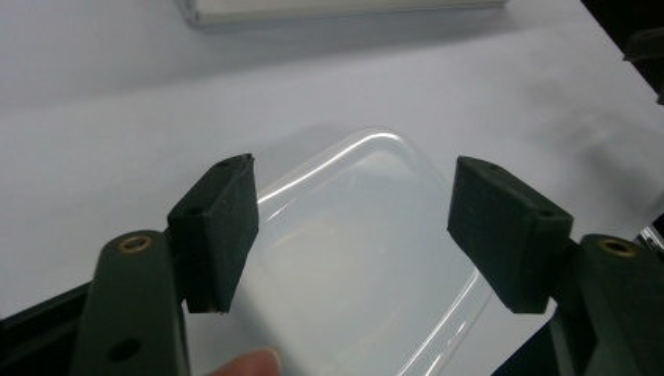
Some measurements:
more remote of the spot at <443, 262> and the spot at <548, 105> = the spot at <548, 105>
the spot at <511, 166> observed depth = 32.2 centimeters
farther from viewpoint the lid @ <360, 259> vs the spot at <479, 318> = the spot at <479, 318>
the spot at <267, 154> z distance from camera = 23.2 centimeters
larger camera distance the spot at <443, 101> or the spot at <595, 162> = the spot at <595, 162>
